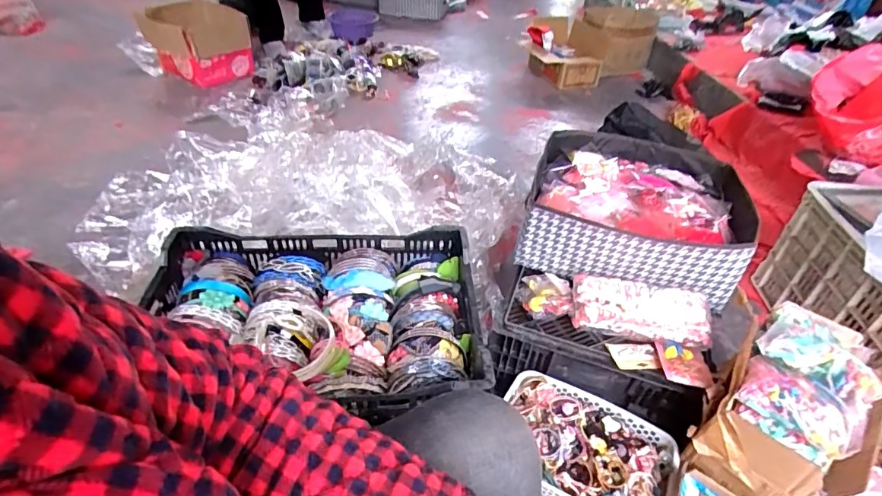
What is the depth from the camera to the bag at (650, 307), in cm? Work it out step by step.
Opposite edges: (573, 298), (711, 321)
Physical size across the view ≈ 25.2 cm
Size in the image = √((711 − 573)² + (321 − 298)²) = 140 px
Focal length ≈ 470 px
Distance from the camera = focal length × physical size / size in the image = 470 × 25.2 / 140 = 84.6 cm
